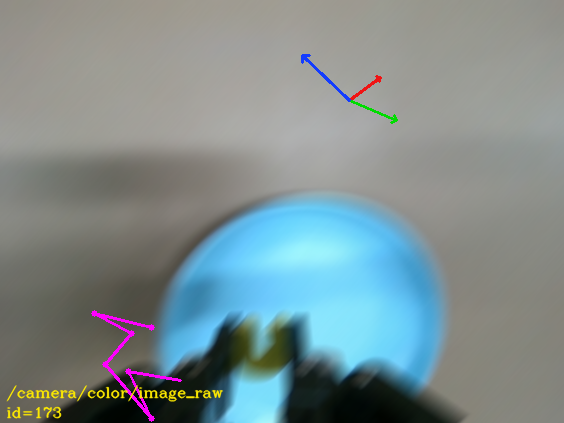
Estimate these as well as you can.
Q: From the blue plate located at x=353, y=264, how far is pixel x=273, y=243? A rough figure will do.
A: 63mm
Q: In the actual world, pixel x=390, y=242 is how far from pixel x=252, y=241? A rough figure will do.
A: 100mm
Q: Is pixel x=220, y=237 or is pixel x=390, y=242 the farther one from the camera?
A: pixel x=390, y=242
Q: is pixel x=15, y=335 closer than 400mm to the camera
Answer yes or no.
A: yes
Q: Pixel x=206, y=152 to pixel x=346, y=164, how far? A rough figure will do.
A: 98mm
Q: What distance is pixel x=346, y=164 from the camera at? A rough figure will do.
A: 245mm
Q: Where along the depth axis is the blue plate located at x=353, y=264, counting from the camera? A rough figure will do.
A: 253mm
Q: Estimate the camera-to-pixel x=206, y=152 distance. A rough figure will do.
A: 227mm
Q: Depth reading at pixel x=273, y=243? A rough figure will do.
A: 240mm
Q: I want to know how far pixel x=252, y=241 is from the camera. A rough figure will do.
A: 235mm
